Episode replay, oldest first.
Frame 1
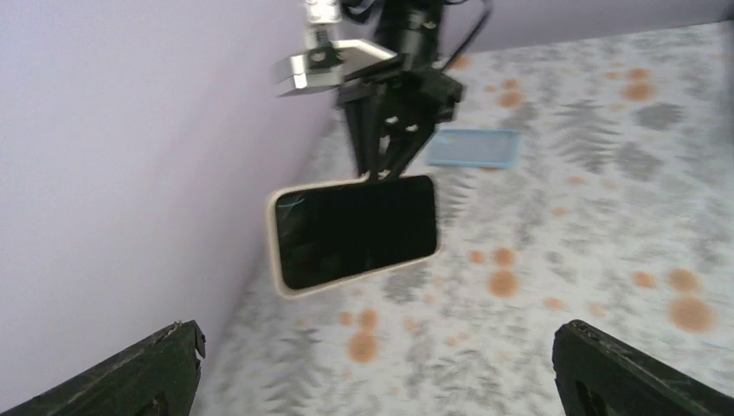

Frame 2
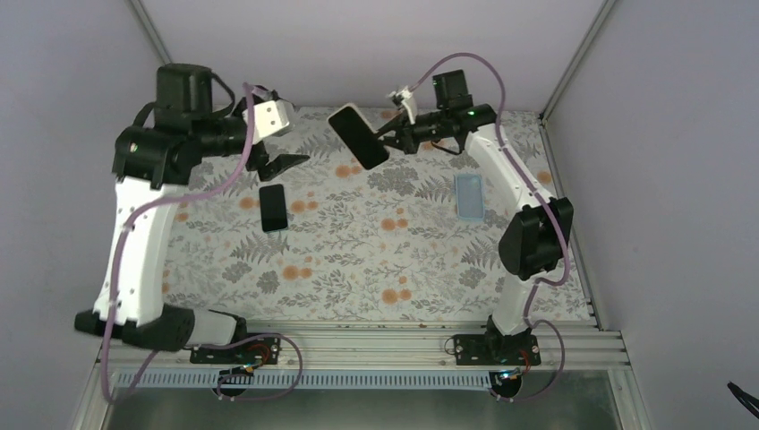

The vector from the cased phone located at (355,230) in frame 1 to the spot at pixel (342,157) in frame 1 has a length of 20.5 inches.
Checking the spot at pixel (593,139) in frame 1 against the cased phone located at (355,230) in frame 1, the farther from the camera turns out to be the spot at pixel (593,139) in frame 1.
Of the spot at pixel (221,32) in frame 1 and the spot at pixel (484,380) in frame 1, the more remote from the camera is the spot at pixel (221,32) in frame 1.
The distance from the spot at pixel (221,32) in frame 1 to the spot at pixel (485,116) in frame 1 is 18.8 inches.
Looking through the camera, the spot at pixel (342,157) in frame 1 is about 31.0 inches away.
